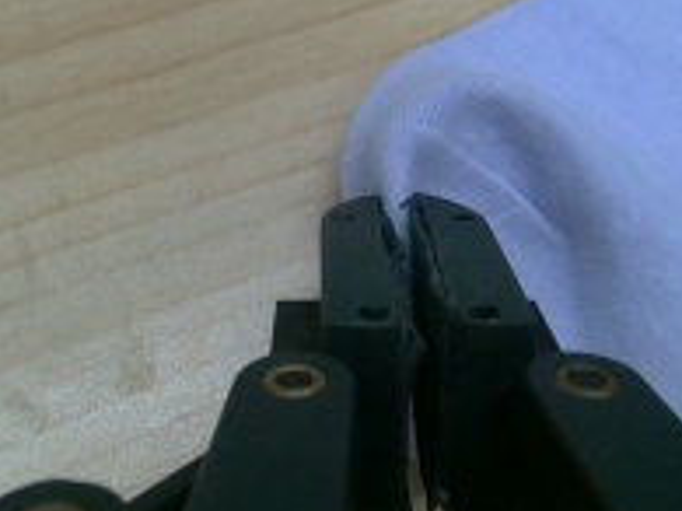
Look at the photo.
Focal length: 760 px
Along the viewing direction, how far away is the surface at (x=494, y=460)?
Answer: 7.9 cm
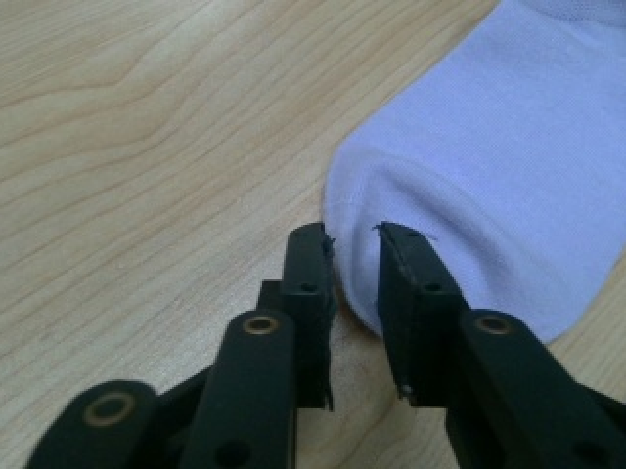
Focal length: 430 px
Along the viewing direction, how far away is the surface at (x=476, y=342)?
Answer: 6.5 cm
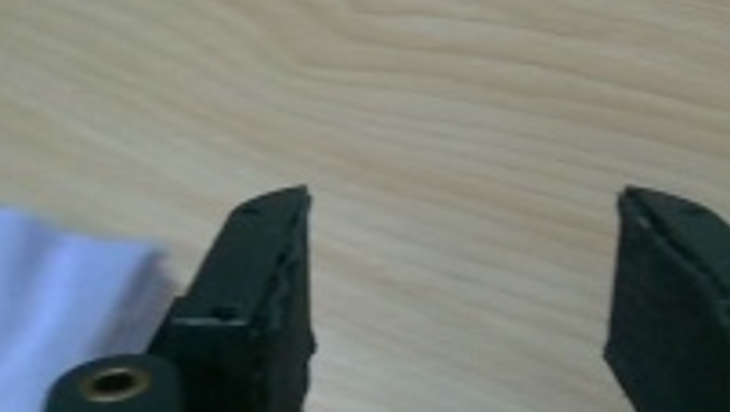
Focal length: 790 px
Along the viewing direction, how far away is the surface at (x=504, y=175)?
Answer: 18.0 cm
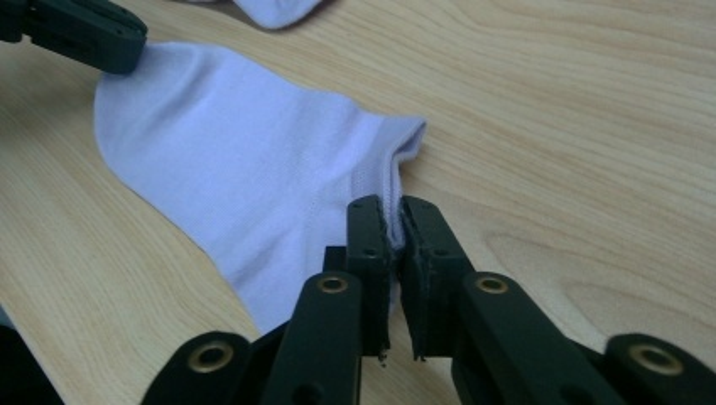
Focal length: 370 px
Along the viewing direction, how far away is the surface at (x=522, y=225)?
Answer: 12.7 cm
